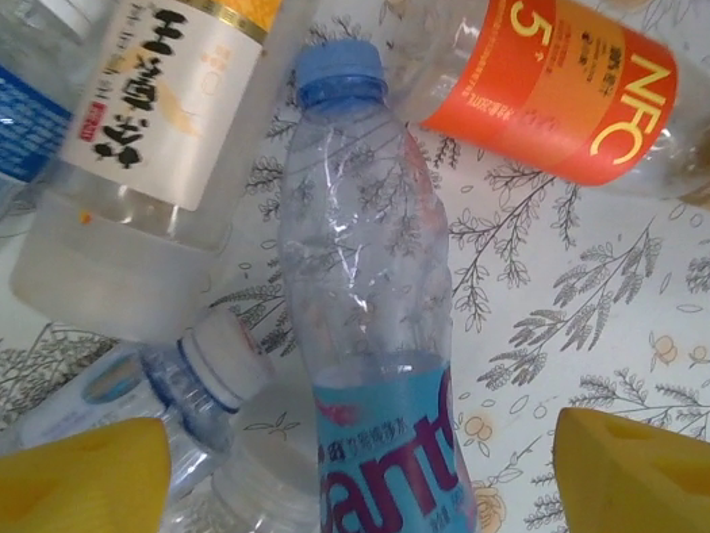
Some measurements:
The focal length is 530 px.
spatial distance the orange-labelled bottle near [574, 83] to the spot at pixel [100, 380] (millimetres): 190
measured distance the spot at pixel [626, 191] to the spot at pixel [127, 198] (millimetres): 181
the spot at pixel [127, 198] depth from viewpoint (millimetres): 148
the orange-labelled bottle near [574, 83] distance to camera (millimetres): 165
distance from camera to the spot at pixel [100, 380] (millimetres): 187
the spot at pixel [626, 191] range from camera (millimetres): 205
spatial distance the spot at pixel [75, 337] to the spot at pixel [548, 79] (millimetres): 194
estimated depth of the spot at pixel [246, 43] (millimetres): 150
